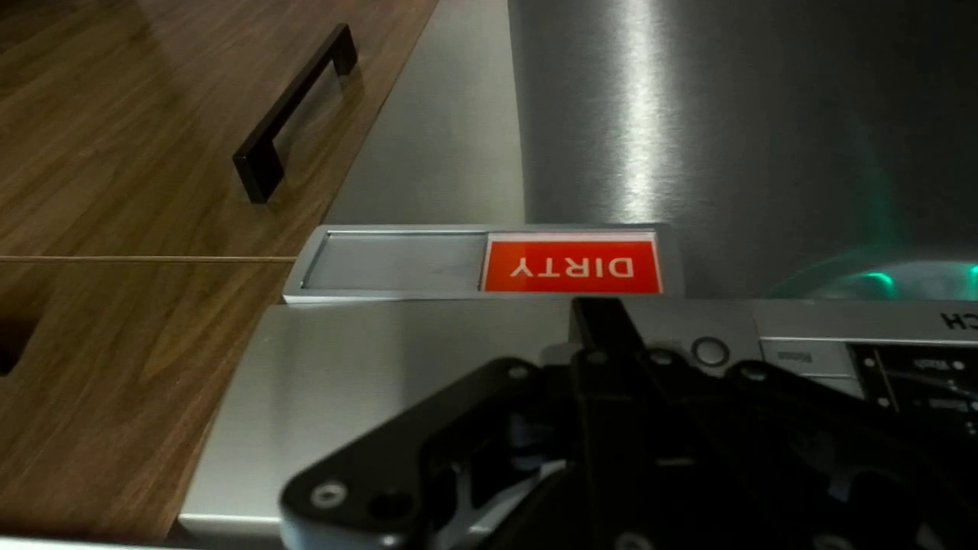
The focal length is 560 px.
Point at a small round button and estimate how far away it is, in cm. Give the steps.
Pixel: (710, 351)
Endpoints: (691, 347), (729, 355)
Span in the image = √((729 - 691)² + (355 - 347)²) = 39 px
True span ≈ 1.3 cm
Depth = focal length × true span / span in the image = 560 × 1.3 / 39 = 18.7 cm
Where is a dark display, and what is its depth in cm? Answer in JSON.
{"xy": [924, 381], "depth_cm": 19.1}
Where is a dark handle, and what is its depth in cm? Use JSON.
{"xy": [295, 95], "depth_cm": 40.4}
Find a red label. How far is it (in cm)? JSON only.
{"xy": [573, 264], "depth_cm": 25.7}
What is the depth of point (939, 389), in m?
0.189
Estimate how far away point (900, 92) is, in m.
0.362
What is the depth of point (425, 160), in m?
0.345
